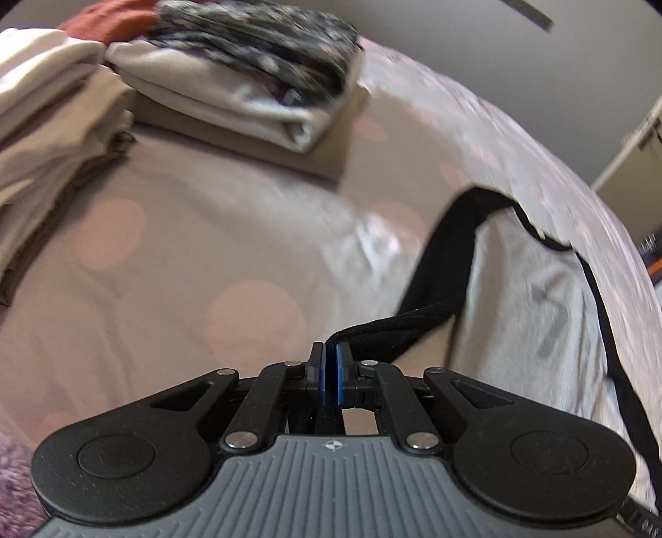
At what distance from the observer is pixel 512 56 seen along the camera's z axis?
113.7 cm

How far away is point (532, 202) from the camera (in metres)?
0.49

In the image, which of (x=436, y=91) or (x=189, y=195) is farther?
(x=436, y=91)

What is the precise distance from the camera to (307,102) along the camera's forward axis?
9.20 inches

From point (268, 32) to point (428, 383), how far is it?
0.30 m

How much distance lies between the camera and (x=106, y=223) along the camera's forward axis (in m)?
0.21

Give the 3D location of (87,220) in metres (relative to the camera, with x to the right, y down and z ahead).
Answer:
(-0.213, -0.048, 0.203)

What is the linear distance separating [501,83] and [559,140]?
48.4cm

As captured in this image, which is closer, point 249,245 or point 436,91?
point 249,245

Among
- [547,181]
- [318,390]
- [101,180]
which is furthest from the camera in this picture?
[547,181]

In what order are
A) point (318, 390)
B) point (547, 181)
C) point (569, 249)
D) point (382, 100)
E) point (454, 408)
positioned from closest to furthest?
point (454, 408), point (318, 390), point (569, 249), point (382, 100), point (547, 181)

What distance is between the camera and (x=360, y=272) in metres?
0.27

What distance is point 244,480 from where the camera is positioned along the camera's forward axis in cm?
4.7

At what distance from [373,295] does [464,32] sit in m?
1.74

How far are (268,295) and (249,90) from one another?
0.18 metres

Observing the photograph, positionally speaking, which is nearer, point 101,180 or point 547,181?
point 101,180

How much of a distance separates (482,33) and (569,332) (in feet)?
5.46

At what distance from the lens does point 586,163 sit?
1306mm

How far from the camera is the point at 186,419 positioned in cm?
6.3

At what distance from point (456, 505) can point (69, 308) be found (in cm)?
25.0

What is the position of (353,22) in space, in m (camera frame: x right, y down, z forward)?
(0.120, -1.451, 1.318)

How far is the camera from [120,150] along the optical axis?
0.23 meters

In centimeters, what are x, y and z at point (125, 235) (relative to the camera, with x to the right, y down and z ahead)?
(-16.9, -3.3, 21.0)
